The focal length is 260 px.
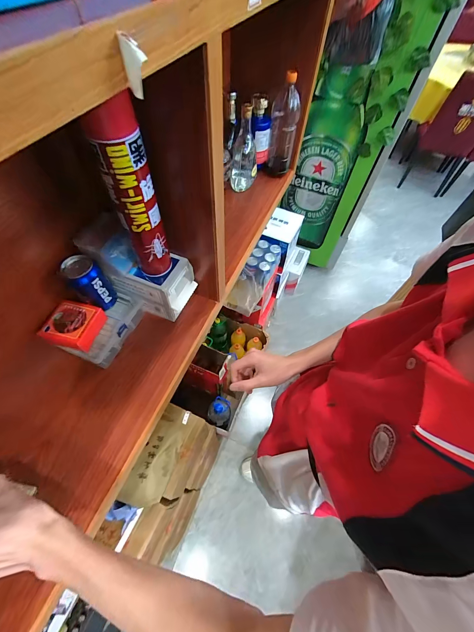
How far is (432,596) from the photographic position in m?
0.15

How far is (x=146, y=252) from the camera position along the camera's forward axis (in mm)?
463

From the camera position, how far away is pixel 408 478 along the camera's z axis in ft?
0.68

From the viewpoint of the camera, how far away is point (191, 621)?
272 mm

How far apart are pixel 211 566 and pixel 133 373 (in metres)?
1.14

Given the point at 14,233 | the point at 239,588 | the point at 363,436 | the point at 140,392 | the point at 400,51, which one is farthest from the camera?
the point at 239,588

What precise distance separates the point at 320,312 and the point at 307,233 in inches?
22.40

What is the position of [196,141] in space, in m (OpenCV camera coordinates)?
(-0.061, -0.263, 0.390)

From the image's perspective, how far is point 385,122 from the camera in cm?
117.1

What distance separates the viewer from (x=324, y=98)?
120.4 cm

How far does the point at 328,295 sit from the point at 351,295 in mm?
190

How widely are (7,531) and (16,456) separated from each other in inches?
7.63

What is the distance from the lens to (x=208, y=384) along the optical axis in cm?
125.3

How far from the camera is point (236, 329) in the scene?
1497 millimetres

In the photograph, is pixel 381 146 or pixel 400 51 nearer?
pixel 400 51

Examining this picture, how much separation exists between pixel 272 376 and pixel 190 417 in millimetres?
437

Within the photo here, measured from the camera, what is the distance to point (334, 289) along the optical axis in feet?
6.46

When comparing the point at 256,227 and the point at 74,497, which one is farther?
the point at 256,227

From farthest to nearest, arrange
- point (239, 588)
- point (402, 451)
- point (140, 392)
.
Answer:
1. point (239, 588)
2. point (140, 392)
3. point (402, 451)

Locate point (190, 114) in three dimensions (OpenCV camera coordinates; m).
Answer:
(-0.061, -0.263, 0.337)

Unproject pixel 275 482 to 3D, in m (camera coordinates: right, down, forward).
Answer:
(0.084, 0.359, 0.557)

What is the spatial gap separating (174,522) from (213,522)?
0.41 m

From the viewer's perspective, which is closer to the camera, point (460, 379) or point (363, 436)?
point (460, 379)
